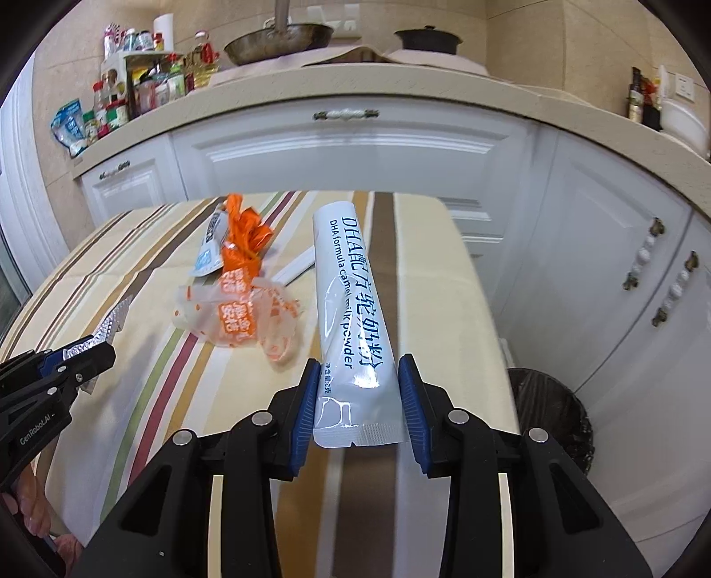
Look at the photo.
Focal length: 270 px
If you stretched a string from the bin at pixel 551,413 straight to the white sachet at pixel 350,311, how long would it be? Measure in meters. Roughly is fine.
0.49 m
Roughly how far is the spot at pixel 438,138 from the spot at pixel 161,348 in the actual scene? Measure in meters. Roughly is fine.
0.55 m
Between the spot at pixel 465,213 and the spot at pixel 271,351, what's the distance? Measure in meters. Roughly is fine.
0.55 m
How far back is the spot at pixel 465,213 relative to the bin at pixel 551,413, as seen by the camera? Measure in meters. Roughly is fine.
0.20 m
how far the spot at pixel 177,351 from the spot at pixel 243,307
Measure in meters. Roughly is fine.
0.07 m
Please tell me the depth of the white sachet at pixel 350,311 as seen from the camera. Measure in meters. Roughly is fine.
0.12 m
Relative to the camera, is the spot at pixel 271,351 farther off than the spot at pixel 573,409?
no
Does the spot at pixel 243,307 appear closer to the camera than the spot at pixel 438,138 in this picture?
yes
